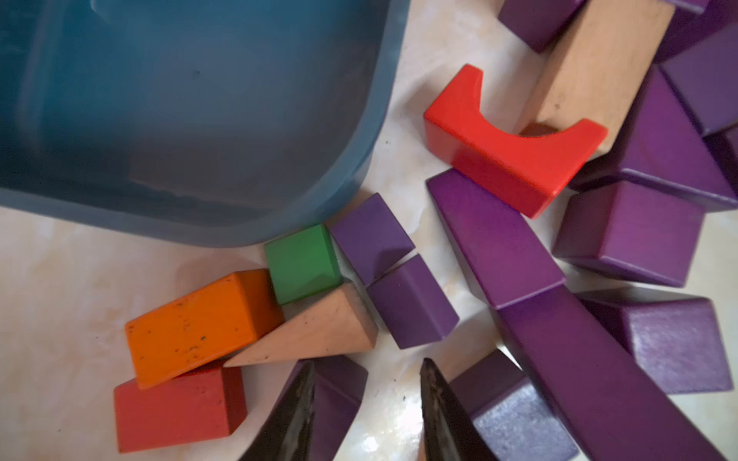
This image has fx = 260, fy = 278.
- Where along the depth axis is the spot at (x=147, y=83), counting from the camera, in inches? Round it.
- ~6 in
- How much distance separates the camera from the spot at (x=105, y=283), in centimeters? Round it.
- ~15 cm
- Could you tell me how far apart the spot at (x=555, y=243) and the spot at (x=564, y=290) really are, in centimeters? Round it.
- ~3 cm
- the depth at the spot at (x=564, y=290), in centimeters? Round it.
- ~10 cm
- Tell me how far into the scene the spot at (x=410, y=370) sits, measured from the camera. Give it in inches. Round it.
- ~5 in
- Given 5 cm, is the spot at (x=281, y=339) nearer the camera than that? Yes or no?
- no
